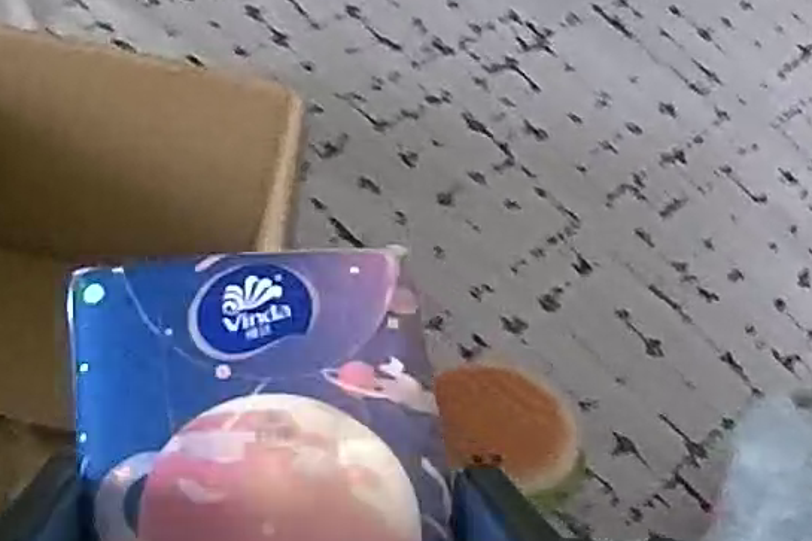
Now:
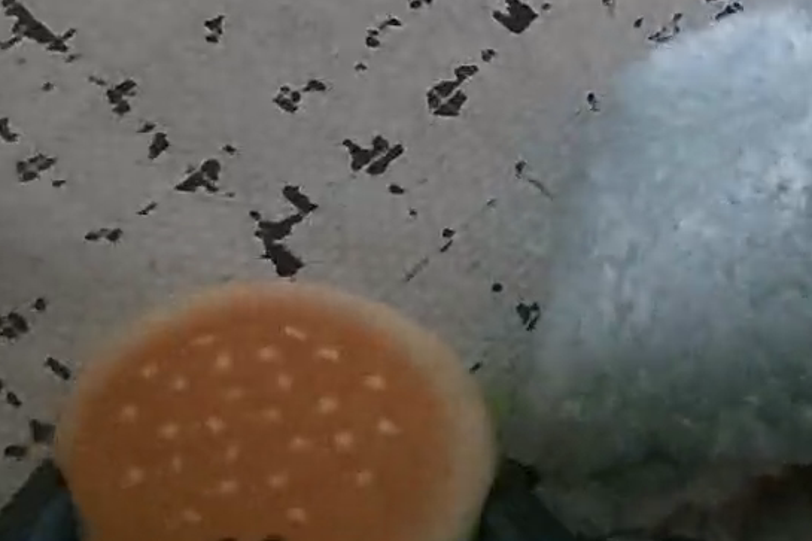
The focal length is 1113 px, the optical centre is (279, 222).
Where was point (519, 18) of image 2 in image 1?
[583, 269]
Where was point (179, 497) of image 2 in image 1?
[470, 436]
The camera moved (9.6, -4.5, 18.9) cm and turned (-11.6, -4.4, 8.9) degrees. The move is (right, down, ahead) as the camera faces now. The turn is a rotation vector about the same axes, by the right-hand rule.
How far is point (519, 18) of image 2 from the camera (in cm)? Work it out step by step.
Match in image 1: (583, 269)
Lens distortion: too large to triangulate
Depth by eye ≈ 20.8 cm
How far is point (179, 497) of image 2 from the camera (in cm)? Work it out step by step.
Match in image 1: (470, 436)
Lens distortion: small
With the camera's turn undone = (470, 436) rotated by (11.6, 4.4, -8.9) degrees = (569, 172)
Parallax in x = 569 - 179 = 390 px
Pixels from centre = 569 - 279 = 290 px
Depth = (focal length * move right - pixels from centre * move ahead) / parallax = (1113 * 9.6 - 290 * 18.9) / 390 = (10684.8 - 5481) / 390 = 5203.8 / 390 = 13.3 cm
